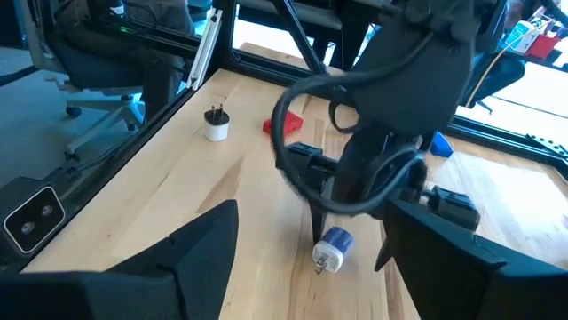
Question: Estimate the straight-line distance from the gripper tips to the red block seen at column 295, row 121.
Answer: 0.364 meters away.

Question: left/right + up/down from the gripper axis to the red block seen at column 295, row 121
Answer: Go 0.003 meters to the left and 0.049 meters down.

